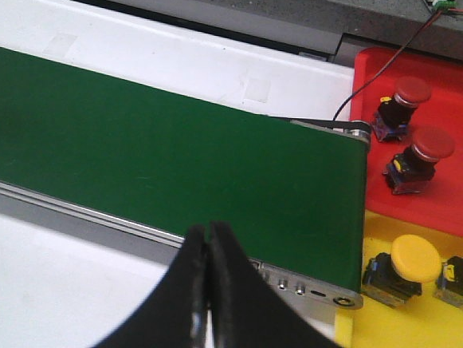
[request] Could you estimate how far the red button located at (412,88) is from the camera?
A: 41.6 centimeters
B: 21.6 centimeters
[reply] A
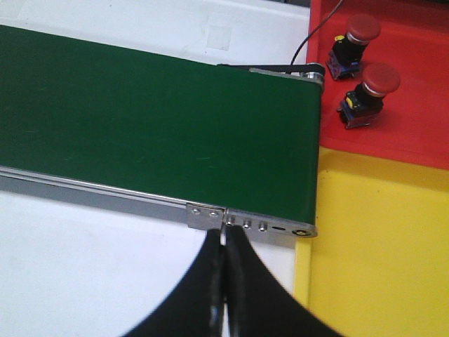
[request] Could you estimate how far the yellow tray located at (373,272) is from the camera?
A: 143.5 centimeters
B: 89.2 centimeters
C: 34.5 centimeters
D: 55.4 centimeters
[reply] C
